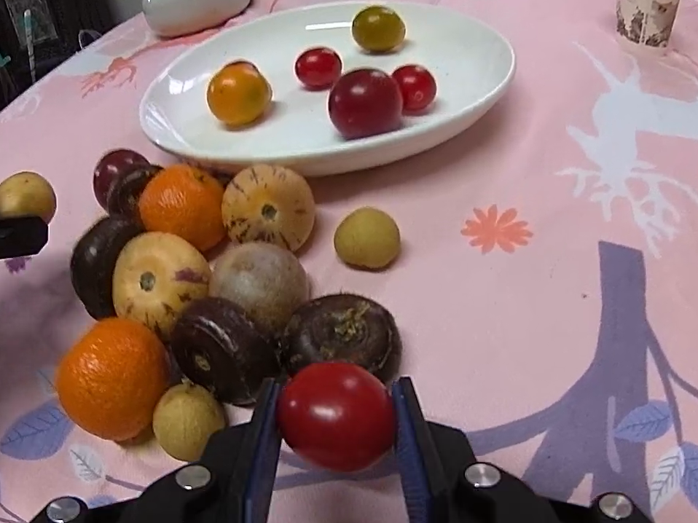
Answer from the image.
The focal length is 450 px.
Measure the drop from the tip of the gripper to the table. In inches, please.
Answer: 1.1in
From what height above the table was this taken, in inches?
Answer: 6.0in
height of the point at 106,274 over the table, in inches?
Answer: 1.1in
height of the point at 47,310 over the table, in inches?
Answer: 0.0in
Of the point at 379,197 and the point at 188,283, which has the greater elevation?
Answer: the point at 188,283
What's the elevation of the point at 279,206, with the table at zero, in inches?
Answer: 1.0in
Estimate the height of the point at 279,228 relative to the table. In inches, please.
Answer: 0.7in
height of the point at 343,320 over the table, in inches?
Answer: 0.8in
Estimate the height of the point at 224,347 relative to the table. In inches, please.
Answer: 1.2in
